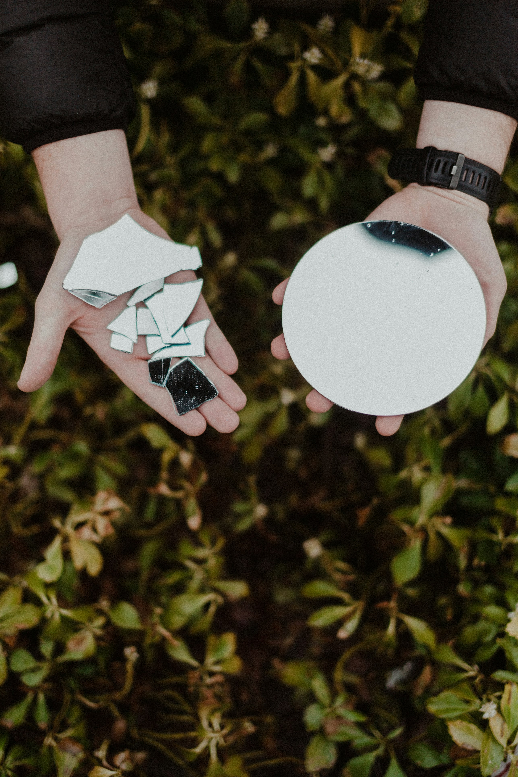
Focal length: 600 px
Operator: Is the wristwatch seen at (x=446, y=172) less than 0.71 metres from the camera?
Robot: Yes.
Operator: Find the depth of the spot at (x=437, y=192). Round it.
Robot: Around 0.40 metres.
